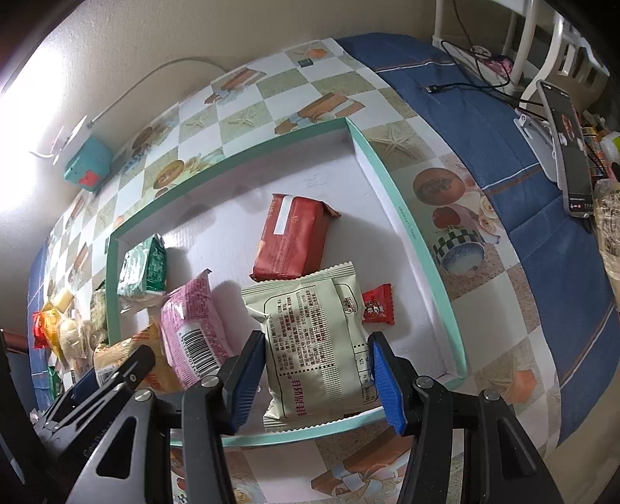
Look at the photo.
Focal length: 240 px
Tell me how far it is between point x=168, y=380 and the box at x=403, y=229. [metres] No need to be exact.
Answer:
0.22 metres.
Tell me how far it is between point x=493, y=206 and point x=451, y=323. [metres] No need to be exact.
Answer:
0.13 metres.
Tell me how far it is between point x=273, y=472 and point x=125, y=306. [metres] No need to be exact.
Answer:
0.20 metres.
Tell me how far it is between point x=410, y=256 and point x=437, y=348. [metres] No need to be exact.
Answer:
0.07 metres.
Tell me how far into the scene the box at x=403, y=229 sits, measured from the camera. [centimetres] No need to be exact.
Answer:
17 centimetres.
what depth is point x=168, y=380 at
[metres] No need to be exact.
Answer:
0.15 metres.
